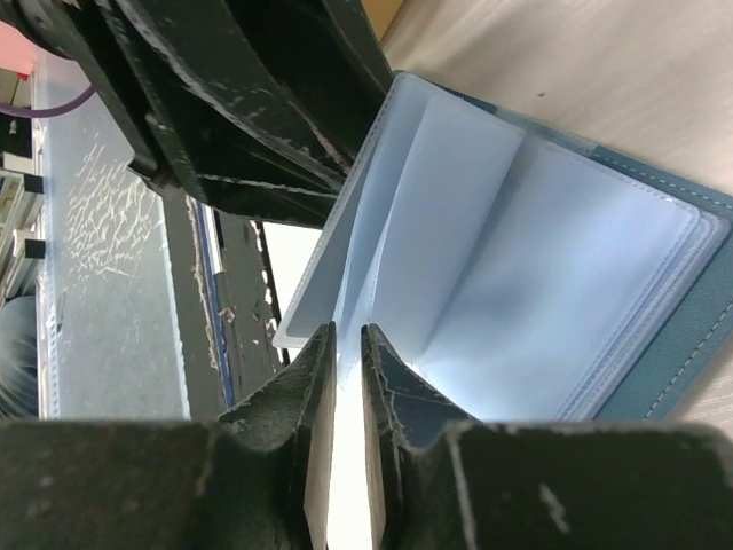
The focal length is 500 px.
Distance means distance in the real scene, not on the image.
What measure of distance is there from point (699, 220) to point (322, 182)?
107 millimetres

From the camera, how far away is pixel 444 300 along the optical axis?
0.608 ft

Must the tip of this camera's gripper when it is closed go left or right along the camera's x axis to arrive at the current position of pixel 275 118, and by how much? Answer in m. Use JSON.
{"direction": "left", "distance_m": 0.019}

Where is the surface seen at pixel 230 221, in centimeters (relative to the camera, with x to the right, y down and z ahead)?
(-8.9, -3.5, 32.2)

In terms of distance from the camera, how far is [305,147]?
0.14m

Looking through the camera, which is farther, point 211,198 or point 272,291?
point 272,291

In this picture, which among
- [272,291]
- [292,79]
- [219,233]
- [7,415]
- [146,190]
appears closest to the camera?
[292,79]

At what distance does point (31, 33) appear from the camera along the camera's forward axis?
0.486ft

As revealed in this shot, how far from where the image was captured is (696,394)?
136 millimetres

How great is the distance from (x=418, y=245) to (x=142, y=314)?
1.090 ft

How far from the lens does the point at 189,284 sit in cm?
35.6

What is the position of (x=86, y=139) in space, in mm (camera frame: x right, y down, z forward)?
(-330, -160, 571)

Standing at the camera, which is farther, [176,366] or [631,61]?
[176,366]

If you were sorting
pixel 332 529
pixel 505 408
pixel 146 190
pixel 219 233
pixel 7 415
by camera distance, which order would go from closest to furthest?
pixel 505 408, pixel 332 529, pixel 219 233, pixel 146 190, pixel 7 415

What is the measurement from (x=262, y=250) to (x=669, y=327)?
0.709 ft

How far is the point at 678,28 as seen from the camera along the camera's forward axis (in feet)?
0.48

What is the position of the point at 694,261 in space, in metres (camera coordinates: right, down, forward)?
(0.087, -0.004, 0.133)

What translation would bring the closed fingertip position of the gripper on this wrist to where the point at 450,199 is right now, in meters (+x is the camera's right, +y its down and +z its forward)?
(0.032, -0.041, 0.009)

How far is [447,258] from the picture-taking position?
173mm

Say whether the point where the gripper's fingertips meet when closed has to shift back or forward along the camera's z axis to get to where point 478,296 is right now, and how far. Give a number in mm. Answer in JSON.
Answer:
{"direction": "forward", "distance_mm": 28}

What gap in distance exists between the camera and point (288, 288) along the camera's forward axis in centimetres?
27.3

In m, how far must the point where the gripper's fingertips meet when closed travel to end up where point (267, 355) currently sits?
0.15

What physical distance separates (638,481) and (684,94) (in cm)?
14.9

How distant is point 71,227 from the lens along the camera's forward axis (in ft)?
1.96

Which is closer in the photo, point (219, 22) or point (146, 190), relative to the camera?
point (219, 22)

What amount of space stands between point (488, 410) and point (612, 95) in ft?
0.36

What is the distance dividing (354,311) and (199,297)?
21.6cm
